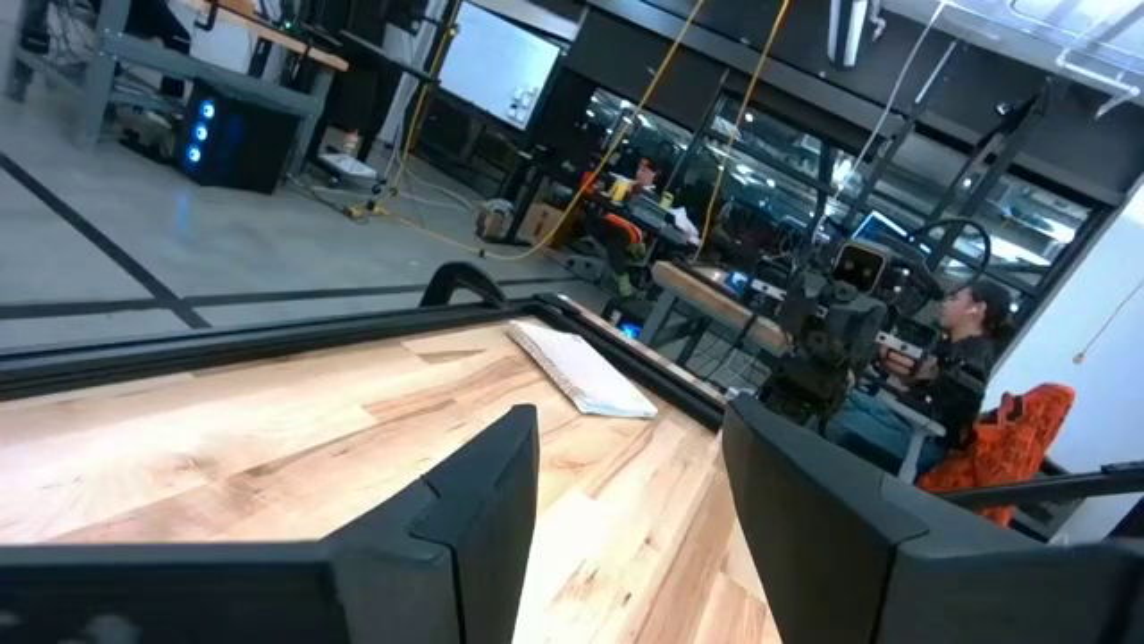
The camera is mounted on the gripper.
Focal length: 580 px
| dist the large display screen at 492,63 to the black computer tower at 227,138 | 2340 millimetres. |
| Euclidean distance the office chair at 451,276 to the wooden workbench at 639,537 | 422 millimetres. |
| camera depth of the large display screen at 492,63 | 4673 millimetres. |
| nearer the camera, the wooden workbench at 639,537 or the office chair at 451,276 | The wooden workbench. |
